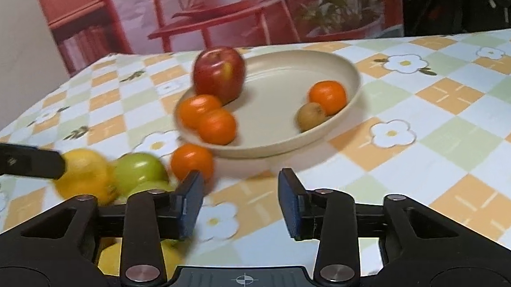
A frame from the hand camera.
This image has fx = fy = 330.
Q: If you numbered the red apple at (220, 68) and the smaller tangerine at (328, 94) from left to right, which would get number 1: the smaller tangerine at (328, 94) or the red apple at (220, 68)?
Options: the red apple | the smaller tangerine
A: the red apple
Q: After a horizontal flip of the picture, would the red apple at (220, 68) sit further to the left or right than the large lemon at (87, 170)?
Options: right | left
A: left
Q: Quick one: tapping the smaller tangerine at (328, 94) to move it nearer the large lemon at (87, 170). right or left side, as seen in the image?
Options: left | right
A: right
